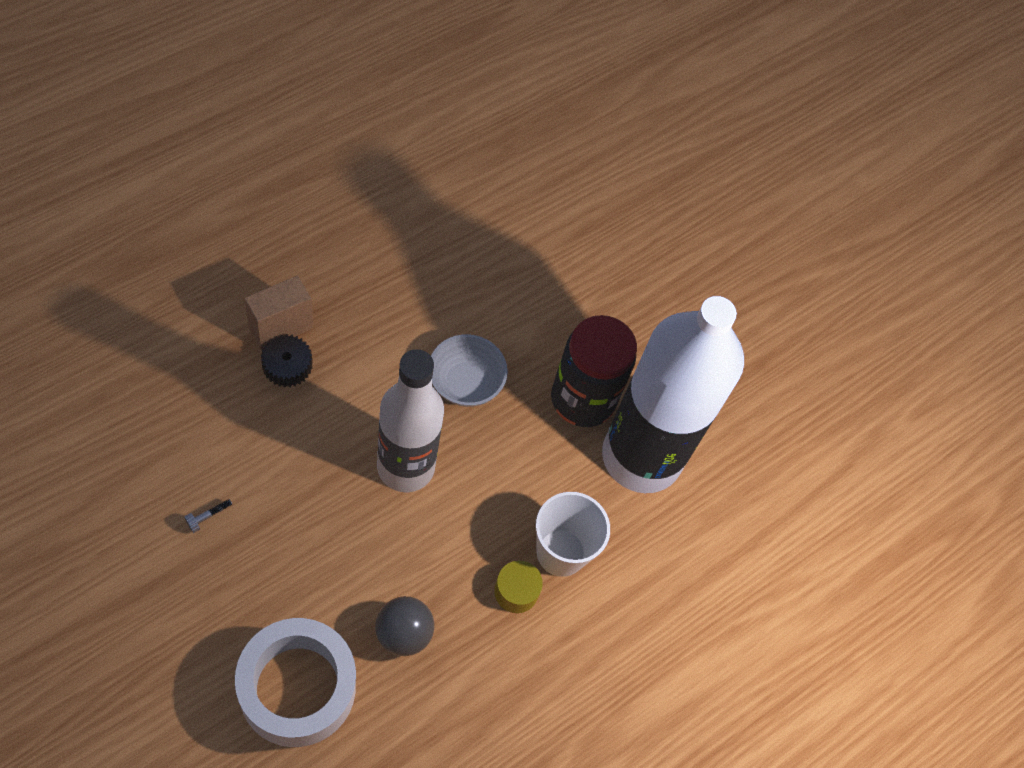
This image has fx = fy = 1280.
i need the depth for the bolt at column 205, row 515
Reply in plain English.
Seen from the camera, the bolt at column 205, row 515 lies at a depth of 1.26m.
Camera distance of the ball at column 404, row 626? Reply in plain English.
From the look of it, the ball at column 404, row 626 is 1.19m from the camera.
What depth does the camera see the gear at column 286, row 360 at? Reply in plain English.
From where the picture was taken, the gear at column 286, row 360 is about 1.35m away.
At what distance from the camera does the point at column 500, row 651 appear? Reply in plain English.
The distance between the lens and the point at column 500, row 651 is 1.24m.
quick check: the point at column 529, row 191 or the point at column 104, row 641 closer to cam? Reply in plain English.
In the comparison between the point at column 529, row 191 and the point at column 104, row 641, the closer to the camera is the point at column 104, row 641.
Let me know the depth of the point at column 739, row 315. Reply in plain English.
Relative to the camera, the point at column 739, row 315 sits at a depth of 1.44m.
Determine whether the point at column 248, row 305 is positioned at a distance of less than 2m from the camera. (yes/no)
Yes
